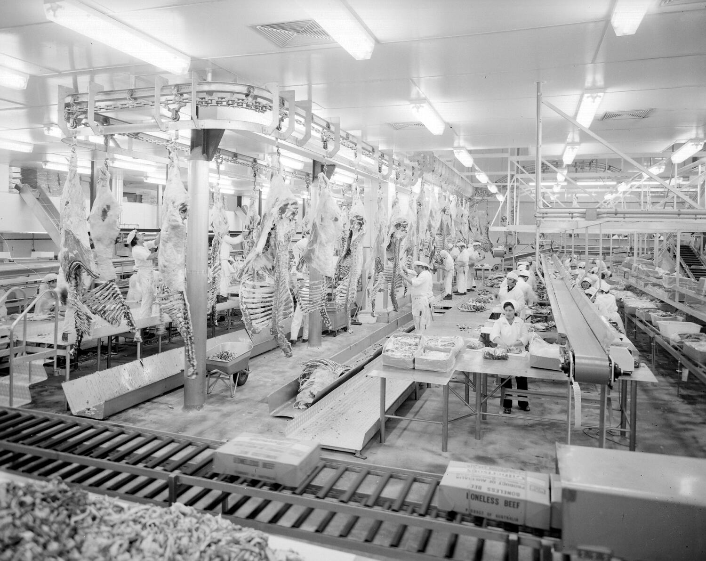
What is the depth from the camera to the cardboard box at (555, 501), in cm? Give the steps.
Edges: (555, 474), (556, 529)
True span across the line of sight: about 23.1 cm
Span in the image = sqrt((556 - 555)^2 + (529 - 474)^2) = 55 px
Focal length: about 520 px
Depth = focal length * true span / span in the image = 520 * 23.1 / 55 = 218.4 cm
